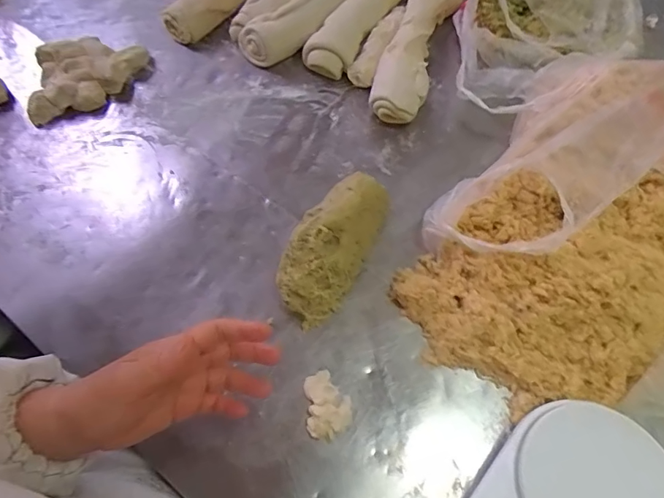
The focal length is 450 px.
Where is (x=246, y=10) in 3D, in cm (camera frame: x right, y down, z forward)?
(-12.0, -33.4, 63.4)

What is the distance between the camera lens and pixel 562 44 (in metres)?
0.601

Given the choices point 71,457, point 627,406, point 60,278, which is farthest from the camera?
point 60,278

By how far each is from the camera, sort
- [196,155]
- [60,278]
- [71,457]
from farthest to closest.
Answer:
[196,155]
[60,278]
[71,457]

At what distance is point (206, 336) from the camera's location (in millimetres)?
356

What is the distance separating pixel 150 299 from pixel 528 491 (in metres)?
0.425

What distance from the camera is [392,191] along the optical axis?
576 millimetres

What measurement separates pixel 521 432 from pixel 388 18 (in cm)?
59.1

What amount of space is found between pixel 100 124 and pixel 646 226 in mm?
679

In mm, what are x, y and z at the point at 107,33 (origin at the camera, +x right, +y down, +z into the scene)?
(-368, -352, 740)

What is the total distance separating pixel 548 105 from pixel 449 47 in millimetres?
227

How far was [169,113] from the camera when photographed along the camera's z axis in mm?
631

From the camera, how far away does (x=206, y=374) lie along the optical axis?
1.202 feet

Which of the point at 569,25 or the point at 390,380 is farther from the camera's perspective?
the point at 569,25

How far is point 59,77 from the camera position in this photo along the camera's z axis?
63.0 cm

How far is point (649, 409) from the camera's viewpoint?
0.447m

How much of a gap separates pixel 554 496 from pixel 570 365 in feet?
0.385

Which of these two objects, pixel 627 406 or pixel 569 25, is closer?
pixel 627 406

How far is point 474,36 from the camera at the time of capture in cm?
63.1

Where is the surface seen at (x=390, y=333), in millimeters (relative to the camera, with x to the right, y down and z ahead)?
(63, 92, 491)

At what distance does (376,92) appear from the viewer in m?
0.593

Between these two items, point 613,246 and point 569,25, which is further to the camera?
point 569,25

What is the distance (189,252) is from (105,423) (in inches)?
9.76
